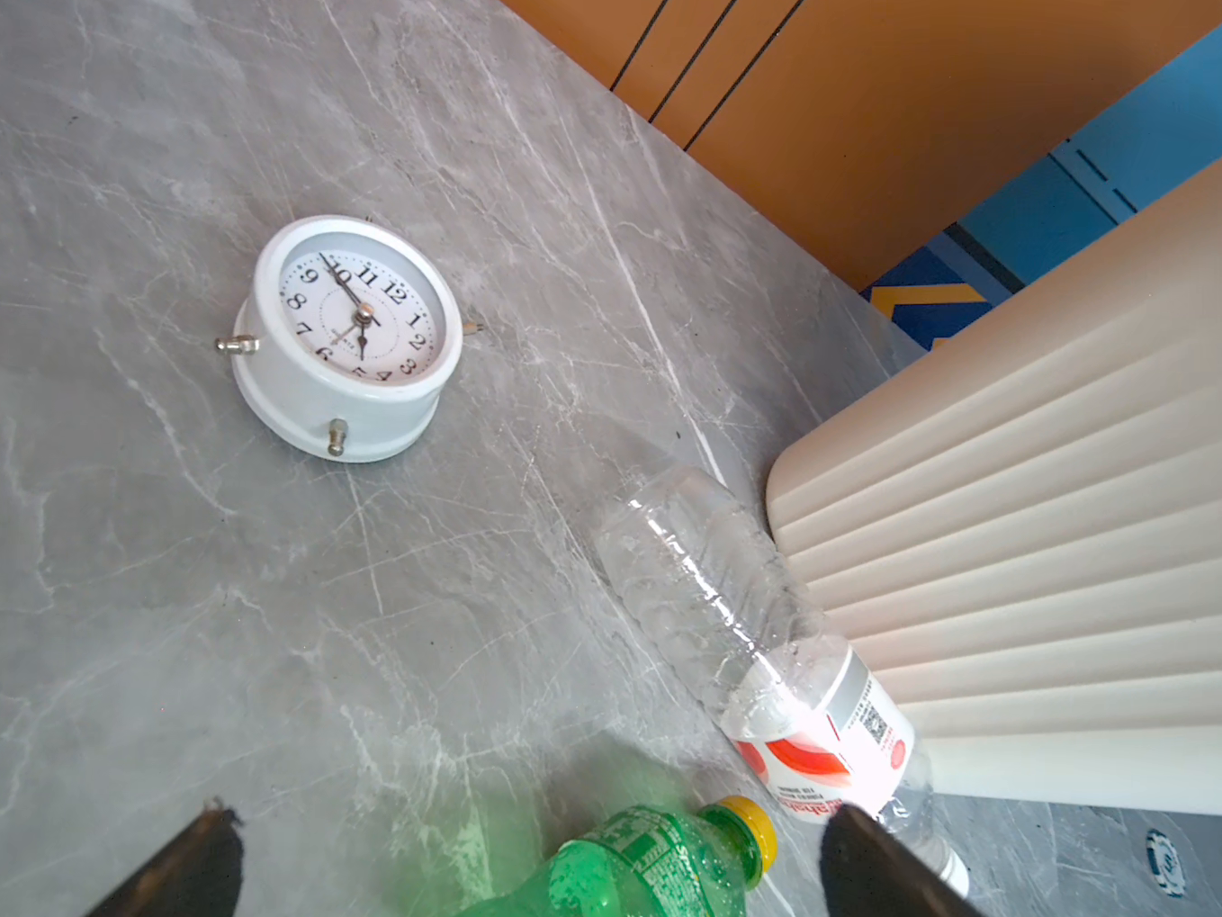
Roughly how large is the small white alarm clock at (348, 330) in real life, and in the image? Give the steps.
Physical span ~ 9.2 cm
Opposite edges: (291, 444), (396, 236)
Span in pixels = sqrt((396 - 291)**2 + (444 - 236)**2) = 233 px
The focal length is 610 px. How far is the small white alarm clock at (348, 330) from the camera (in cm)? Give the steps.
Distance from the camera = focal length * physical span / span in pixels = 610 * 9.2 / 233 = 24.1 cm
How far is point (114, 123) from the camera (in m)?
0.26
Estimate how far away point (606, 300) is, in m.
0.37
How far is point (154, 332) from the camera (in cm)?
24.1
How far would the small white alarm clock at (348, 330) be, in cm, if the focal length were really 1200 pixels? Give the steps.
Distance from the camera = focal length * physical span / span in pixels = 1200 * 9.2 / 233 = 47.4 cm
